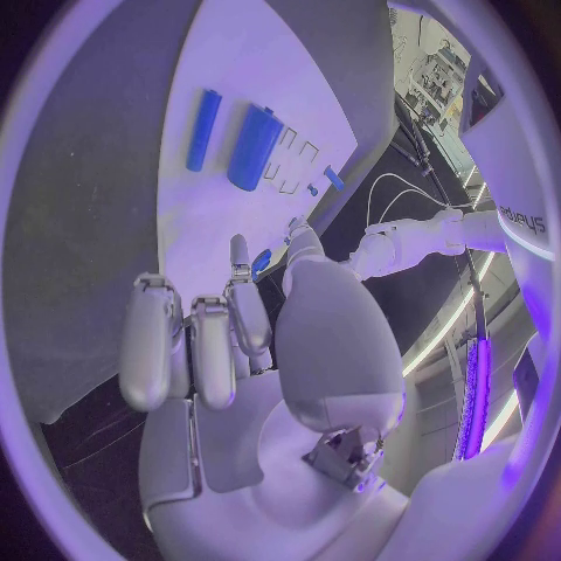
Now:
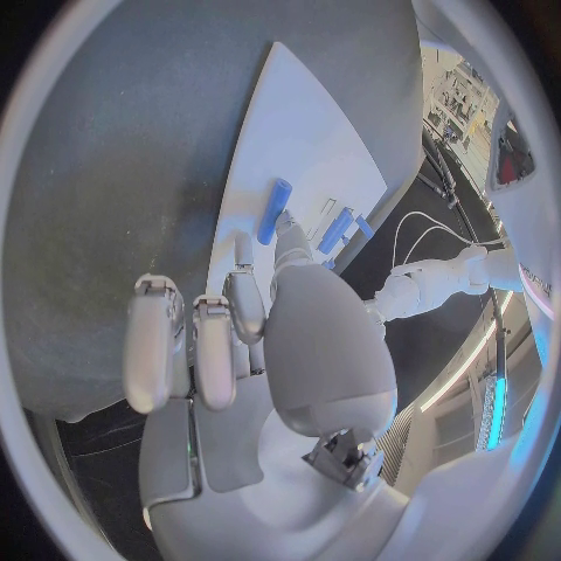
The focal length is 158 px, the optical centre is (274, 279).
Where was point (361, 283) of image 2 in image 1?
[337, 246]
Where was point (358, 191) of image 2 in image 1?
[326, 133]
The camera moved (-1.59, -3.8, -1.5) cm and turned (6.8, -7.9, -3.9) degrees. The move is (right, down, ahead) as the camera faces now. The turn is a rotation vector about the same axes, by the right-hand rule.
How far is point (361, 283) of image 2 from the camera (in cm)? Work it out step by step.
Same point in image 1: (337, 246)
Lens distortion: too large to triangulate
Depth by eye ~ 75.4 cm
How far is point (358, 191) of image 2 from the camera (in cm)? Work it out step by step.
Same point in image 1: (326, 133)
Lens distortion: too large to triangulate
Depth by eye ~ 22.5 cm
